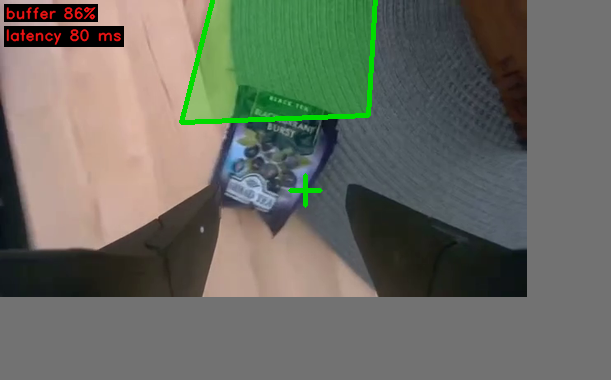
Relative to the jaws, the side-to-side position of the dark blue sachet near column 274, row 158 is 0.4 cm left.
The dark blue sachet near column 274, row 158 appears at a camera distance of 14.7 cm.
